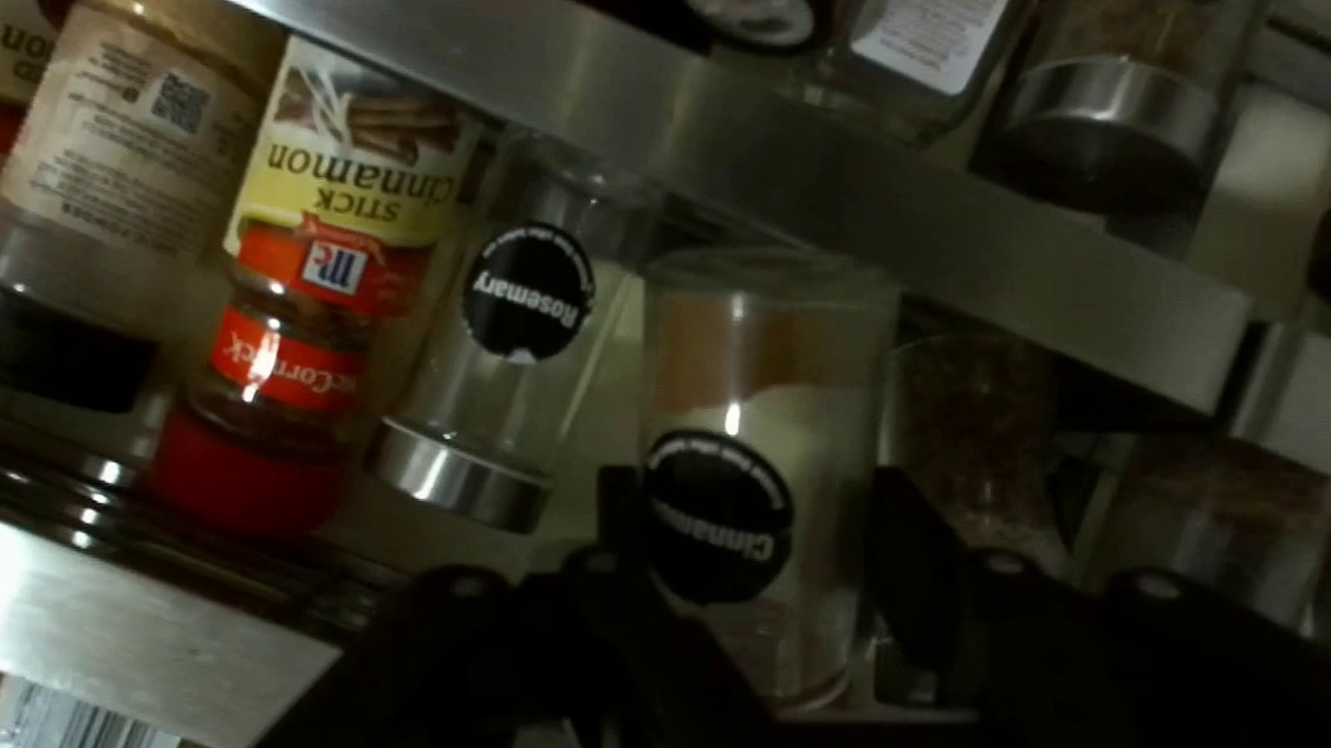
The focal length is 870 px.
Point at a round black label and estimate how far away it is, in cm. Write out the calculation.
Location: (530, 284)
Opposite edges: (494, 353), (564, 231)
Apparent size = √((564 − 494)² + (353 − 231)²) = 141 px
Actual size ≈ 3.1 cm
Depth = focal length × actual size ÷ apparent size = 870 × 3.1 ÷ 141 = 19.1 cm
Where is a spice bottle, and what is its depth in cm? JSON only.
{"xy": [341, 222], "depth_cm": 18.1}
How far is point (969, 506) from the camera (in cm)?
20.2
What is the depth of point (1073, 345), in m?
0.166
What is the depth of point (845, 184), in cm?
16.3
